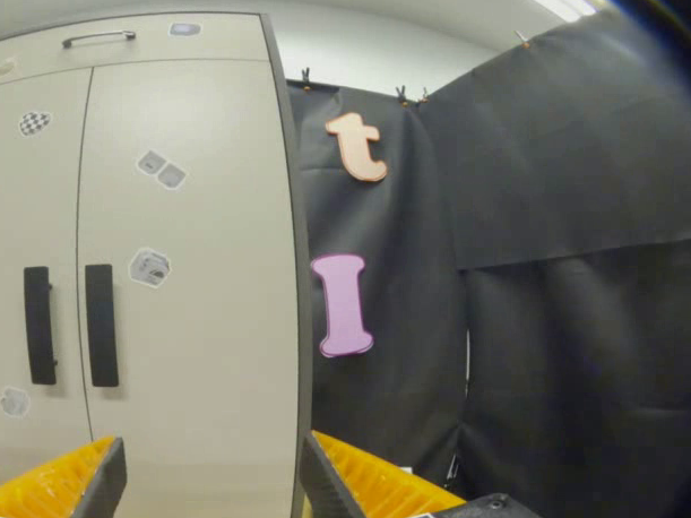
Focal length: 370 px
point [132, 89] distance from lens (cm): 37.2
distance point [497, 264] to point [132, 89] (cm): 103.0
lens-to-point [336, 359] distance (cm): 97.7
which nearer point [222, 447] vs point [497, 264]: point [222, 447]
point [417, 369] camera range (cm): 108.2
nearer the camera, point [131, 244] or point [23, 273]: point [23, 273]
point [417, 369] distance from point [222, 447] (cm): 82.8
